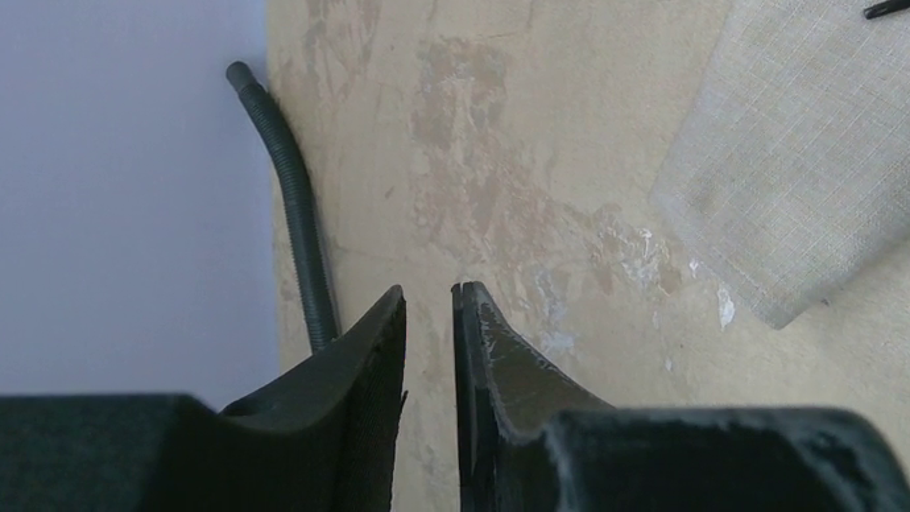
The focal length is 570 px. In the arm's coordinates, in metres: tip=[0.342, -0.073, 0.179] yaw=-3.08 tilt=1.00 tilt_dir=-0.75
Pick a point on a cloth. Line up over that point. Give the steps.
Cloth: at (848, 108)
Going straight down, the gripper lands at: (676, 224)
Error right in the picture ≈ 0.056 m
Error up in the picture ≈ 0.049 m
Picture right, in the arm's axes = (cos(yaw), sin(yaw)) = (cos(-3.08), sin(-3.08)) = (-0.998, -0.062)
Picture up, in the arm's axes = (-sin(yaw), cos(yaw)) = (0.062, -0.998)
Move = error right * picture right + error up * picture up = 0.056 * (-0.998, -0.062) + 0.049 * (0.062, -0.998) = (-0.053, -0.052) m
Goal = tip + move = (0.342, -0.073) + (-0.053, -0.052) = (0.289, -0.125) m
Length of the move = sqrt((-0.053)^2 + (-0.052)^2) = 0.074 m
Lined up before the move (within 0.02 m)? 0.074 >= 0.02, so no
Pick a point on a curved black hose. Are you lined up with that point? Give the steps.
Curved black hose: at (263, 108)
Going straight down, the gripper lands at: (676, 224)
Error right in the picture ≈ -0.387 m
Error up in the picture ≈ 0.042 m
Picture right, in the arm's axes = (cos(yaw), sin(yaw)) = (cos(-3.08), sin(-3.08)) = (-0.998, -0.062)
Picture up, in the arm's axes = (-sin(yaw), cos(yaw)) = (0.062, -0.998)
Move = error right * picture right + error up * picture up = -0.387 * (-0.998, -0.062) + 0.042 * (0.062, -0.998) = (0.389, -0.018) m
Goal = tip + move = (0.342, -0.073) + (0.389, -0.018) = (0.731, -0.091) m
Length of the move = sqrt(0.389^2 + (-0.018)^2) = 0.389 m
Lined up (within 0.02 m)? 0.389 >= 0.02, so no
